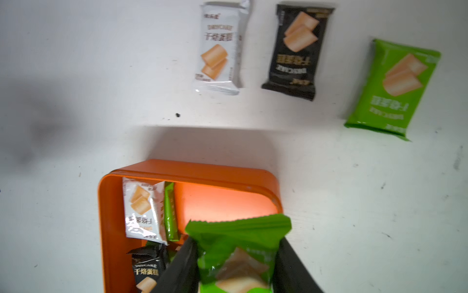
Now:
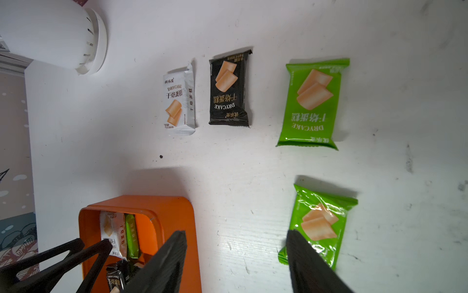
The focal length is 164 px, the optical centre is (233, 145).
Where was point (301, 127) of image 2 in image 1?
[378, 112]
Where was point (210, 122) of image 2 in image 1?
[265, 85]
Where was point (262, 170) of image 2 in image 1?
[315, 149]
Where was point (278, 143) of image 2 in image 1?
[346, 125]
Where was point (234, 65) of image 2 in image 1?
[315, 21]
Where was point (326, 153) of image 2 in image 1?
[388, 142]
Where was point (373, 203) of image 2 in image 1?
[416, 192]
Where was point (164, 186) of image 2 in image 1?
[178, 152]
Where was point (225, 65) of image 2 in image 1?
[302, 17]
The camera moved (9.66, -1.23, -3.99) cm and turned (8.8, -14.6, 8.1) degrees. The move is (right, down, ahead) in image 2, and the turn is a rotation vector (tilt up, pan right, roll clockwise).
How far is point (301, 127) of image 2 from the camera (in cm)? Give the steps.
Match in image 1: (378, 112)
Lens distortion: small
Without the rotation = (378, 112) rotated by (-8.8, 14.6, -8.1) degrees = (461, 102)
Shift in x = 461 − 301 = 160 px
Pixels from centre = 461 − 233 = 228 px
Depth = (focal length × move right − pixels from centre × move ahead) ÷ shift = (164 × 9.66 − 228 × (-3.99)) ÷ 160 = (1584.24 − (-909.72)) ÷ 160 = 2493.96 ÷ 160 = 15.6 cm
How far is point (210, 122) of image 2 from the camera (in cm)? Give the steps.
Match in image 1: (265, 85)
Lens distortion: small
Without the rotation = (265, 85) rotated by (-8.8, 14.6, -8.1) degrees = (301, 102)
Shift in x = 301 − 210 = 91 px
Pixels from centre = 301 − 233 = 68 px
Depth = (focal length × move right − pixels from centre × move ahead) ÷ shift = (164 × 9.66 − 68 × (-3.99)) ÷ 91 = (1584.24 − (-271.32)) ÷ 91 = 1855.56 ÷ 91 = 20.4 cm
